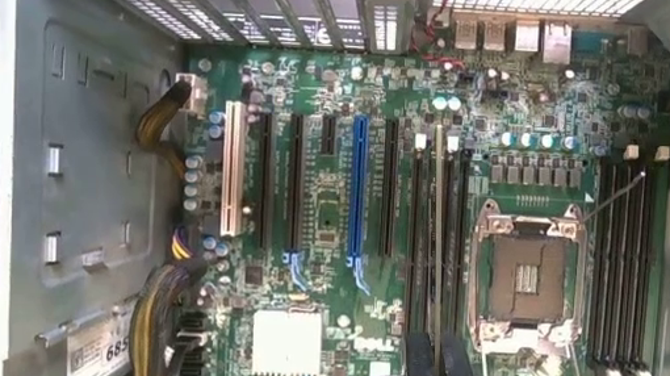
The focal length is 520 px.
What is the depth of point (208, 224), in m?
0.335
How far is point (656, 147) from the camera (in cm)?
34.1
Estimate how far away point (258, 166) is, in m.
0.333
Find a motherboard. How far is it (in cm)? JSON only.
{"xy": [373, 199], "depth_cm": 34.1}
